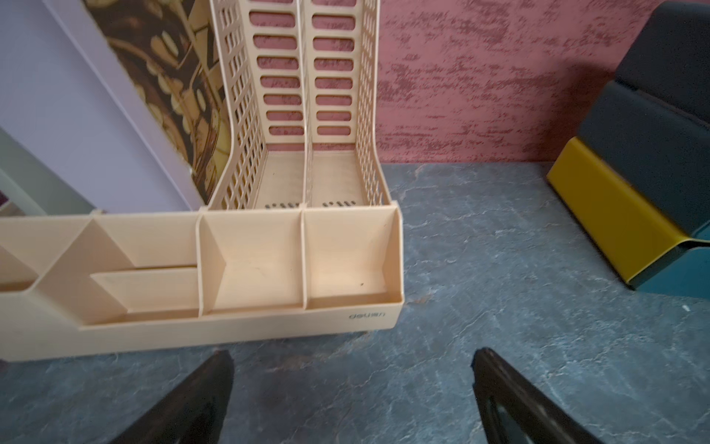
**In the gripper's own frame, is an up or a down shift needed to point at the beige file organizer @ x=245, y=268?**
Move the gripper down.

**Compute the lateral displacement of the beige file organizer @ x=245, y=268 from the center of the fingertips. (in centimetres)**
I'd say 10.2 cm left.

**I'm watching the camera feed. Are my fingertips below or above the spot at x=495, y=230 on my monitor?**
In the photo, the fingertips are below the spot at x=495, y=230.

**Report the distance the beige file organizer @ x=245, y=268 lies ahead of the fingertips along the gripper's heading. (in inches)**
5.2 in.

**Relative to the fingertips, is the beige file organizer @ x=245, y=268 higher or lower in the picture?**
The beige file organizer @ x=245, y=268 is higher in the picture.

